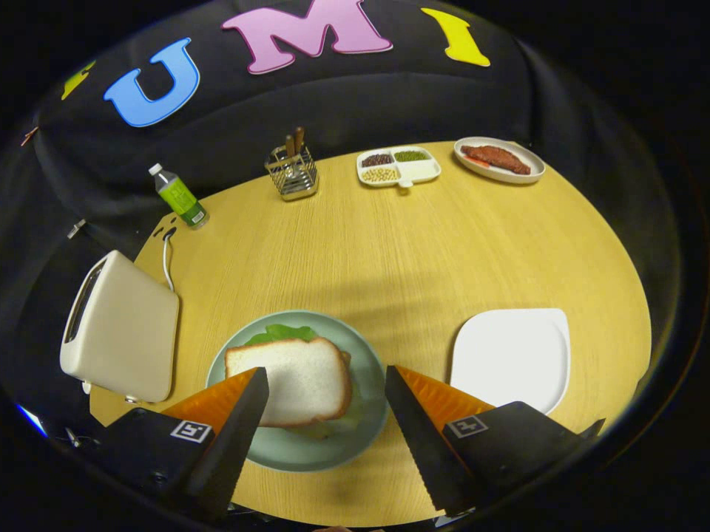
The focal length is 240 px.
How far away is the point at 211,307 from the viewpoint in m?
0.326

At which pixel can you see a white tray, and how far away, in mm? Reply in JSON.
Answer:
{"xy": [509, 355], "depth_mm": 193}

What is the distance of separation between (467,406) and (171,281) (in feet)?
1.691

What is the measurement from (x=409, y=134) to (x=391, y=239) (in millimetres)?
425

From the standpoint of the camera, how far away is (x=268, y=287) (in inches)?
12.92

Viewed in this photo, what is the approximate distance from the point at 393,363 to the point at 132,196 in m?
0.974

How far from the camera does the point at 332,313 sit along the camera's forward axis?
0.281 metres

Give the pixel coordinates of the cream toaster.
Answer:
[120,335]

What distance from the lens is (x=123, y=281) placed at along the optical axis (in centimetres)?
20.9

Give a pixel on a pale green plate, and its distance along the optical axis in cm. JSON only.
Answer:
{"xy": [369, 369], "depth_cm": 21.2}

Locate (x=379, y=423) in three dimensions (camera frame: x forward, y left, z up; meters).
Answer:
(0.170, -0.026, -0.157)

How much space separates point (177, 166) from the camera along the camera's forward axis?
0.524 metres

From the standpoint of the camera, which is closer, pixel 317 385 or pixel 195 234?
pixel 317 385

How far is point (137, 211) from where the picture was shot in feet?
2.013

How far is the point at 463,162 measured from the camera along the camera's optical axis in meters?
0.405

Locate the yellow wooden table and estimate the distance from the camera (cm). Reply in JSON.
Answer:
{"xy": [410, 252], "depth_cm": 31.4}

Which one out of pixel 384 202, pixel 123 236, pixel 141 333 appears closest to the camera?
pixel 141 333

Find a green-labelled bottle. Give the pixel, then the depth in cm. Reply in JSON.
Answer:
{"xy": [179, 196], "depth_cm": 41.5}

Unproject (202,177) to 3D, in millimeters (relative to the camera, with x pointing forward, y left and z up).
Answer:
(580, 448, 315)

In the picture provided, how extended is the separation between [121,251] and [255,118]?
2.633ft

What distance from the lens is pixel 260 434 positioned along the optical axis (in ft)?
0.590

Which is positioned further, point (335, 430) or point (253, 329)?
point (253, 329)
